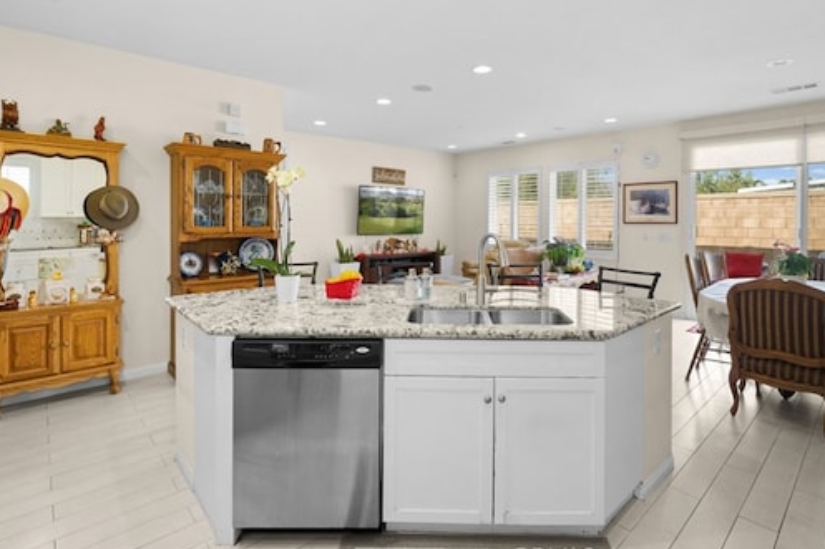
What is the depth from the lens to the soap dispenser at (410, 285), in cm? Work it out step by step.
Edges: (412, 268), (412, 302)
Real size parallel to the image plane: about 19.5 cm
Size in pixels = 302 - 268 = 34 px
Focal length: about 450 px
Distance from the camera = focal length * real size / size in pixels = 450 * 19.5 / 34 = 258.1 cm
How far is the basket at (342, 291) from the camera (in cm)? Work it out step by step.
Edges: (324, 289), (360, 288)
Real size parallel to the image plane: about 19.3 cm
Size in pixels = sqrt((360 - 324)^2 + (289 - 288)^2) = 36 px
Distance from the camera = focal length * real size / size in pixels = 450 * 19.3 / 36 = 241.2 cm
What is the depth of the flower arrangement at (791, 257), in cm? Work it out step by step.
Edges: (790, 244), (790, 278)
Real size parallel to the image plane: about 25.9 cm
Size in pixels = 278 - 244 = 34 px
Distance from the camera = focal length * real size / size in pixels = 450 * 25.9 / 34 = 342.8 cm
